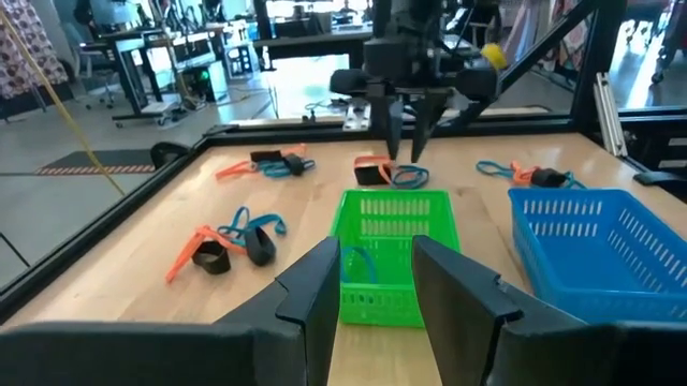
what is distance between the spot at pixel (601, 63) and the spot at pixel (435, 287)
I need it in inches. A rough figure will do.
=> It's about 27 in.
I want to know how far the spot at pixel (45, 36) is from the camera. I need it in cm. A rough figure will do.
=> About 450 cm.
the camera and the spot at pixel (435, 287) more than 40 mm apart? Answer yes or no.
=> yes
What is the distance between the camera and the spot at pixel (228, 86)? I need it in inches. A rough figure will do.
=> About 195 in.
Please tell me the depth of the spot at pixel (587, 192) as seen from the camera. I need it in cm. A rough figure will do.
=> Maybe 35 cm.
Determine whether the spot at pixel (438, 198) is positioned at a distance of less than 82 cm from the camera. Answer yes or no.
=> yes
